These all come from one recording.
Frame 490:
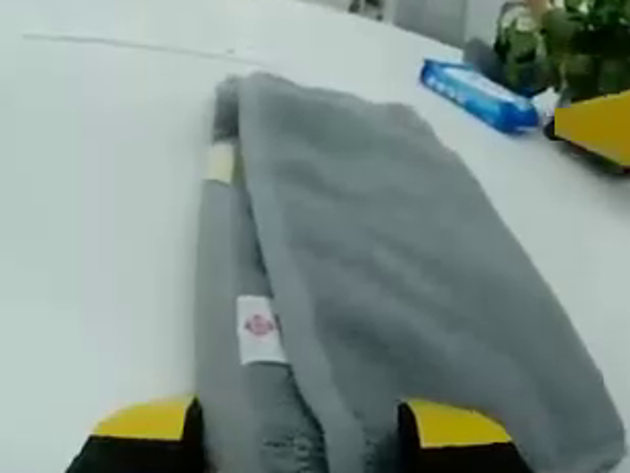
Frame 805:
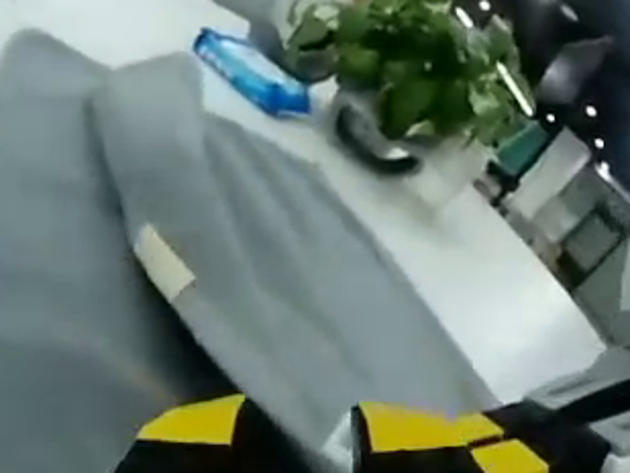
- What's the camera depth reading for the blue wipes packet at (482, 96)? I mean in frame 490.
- About 0.514 metres.
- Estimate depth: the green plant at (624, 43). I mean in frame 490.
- About 0.433 metres.
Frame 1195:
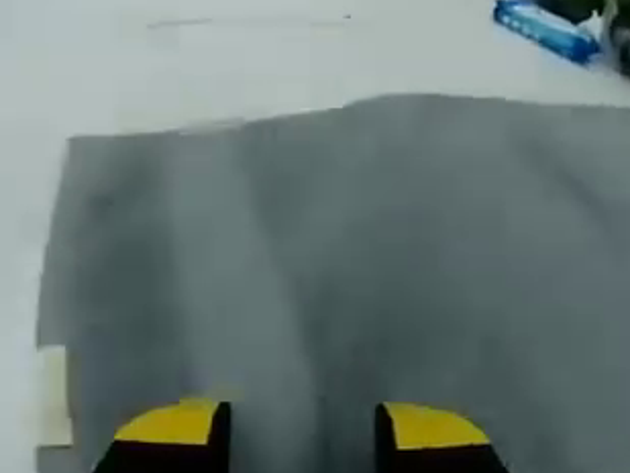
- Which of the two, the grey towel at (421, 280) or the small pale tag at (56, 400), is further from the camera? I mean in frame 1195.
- The grey towel.
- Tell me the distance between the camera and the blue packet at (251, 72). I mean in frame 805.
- About 0.515 metres.
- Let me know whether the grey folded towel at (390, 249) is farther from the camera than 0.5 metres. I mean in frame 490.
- No.
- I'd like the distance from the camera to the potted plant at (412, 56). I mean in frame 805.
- About 0.546 metres.
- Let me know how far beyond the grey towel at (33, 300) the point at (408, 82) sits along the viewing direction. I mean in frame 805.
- About 0.395 metres.
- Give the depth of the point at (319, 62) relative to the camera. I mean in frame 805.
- About 0.638 metres.
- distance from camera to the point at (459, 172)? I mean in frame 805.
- About 0.657 metres.
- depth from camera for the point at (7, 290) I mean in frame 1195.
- About 0.150 metres.
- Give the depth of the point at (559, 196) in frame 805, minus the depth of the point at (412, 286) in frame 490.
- 4.643 metres.
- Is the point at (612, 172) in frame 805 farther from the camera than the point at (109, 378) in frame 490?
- Yes.
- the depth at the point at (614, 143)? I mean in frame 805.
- About 4.283 metres.
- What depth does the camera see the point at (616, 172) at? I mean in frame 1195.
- About 0.294 metres.
